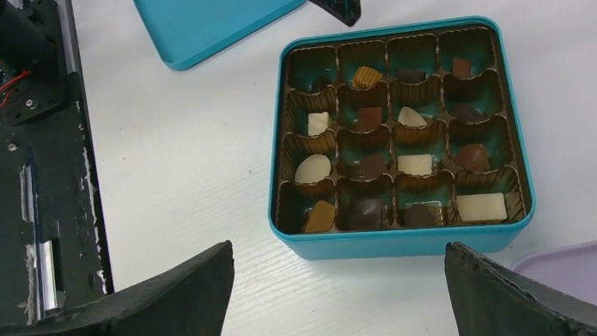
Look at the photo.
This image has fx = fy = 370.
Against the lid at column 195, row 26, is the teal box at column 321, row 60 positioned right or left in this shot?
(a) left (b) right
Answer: (b) right
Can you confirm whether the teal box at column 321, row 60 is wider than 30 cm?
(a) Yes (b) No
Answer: (b) No
